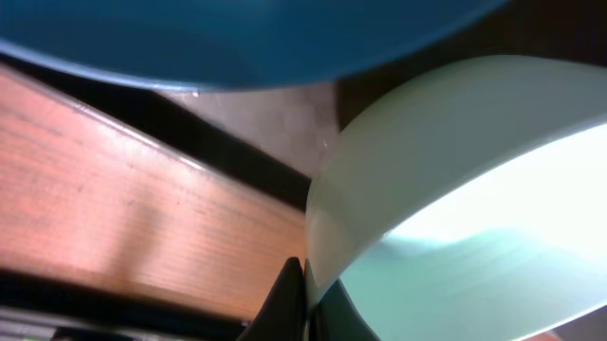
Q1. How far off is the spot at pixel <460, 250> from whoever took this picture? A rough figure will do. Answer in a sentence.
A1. The estimated depth of the spot at pixel <460, 250> from the camera is 15 cm.

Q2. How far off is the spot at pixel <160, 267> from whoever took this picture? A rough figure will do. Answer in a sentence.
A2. The estimated depth of the spot at pixel <160, 267> from the camera is 19 cm.

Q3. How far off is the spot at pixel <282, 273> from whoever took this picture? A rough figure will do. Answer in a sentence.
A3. The estimated depth of the spot at pixel <282, 273> from the camera is 8 cm.

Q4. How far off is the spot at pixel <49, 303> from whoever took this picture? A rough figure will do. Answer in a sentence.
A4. The estimated depth of the spot at pixel <49, 303> from the camera is 19 cm.

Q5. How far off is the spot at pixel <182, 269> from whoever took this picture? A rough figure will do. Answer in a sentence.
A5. The estimated depth of the spot at pixel <182, 269> from the camera is 19 cm.

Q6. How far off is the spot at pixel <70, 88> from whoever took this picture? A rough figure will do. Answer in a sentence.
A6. The estimated depth of the spot at pixel <70, 88> from the camera is 12 cm.

